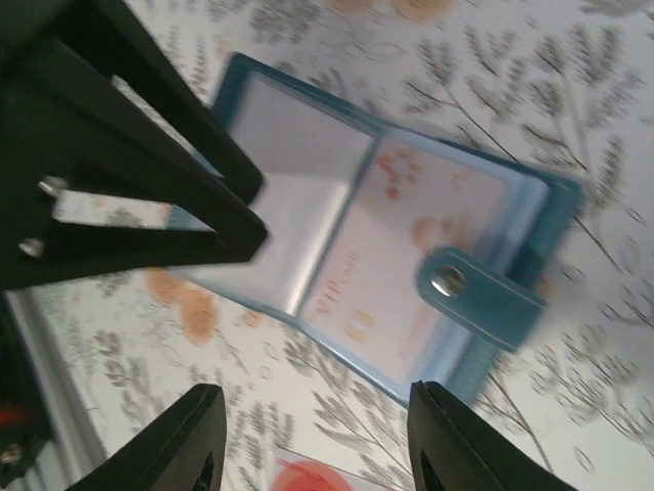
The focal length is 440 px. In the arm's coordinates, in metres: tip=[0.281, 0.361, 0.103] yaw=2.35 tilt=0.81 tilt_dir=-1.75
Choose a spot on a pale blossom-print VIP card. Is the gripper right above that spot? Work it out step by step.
Pale blossom-print VIP card: at (427, 202)
Spot straight below the gripper: (440, 375)
Error right in the picture ≈ 0.000 m
Error up in the picture ≈ 0.066 m
Picture right, in the arm's axes = (cos(yaw), sin(yaw)) = (cos(2.35), sin(2.35)) = (-0.703, 0.711)
Picture up, in the arm's axes = (-sin(yaw), cos(yaw)) = (-0.711, -0.703)
Move = error right × picture right + error up × picture up = 0.000 × (-0.703, 0.711) + 0.066 × (-0.711, -0.703) = (-0.047, -0.046) m
Goal = tip + move = (0.281, 0.361) + (-0.047, -0.046) = (0.234, 0.315) m
Length of the move = √((-0.047)² + (-0.046)²) = 0.066 m
Lined up (within 0.02 m)? 0.066 ≥ 0.02, so no
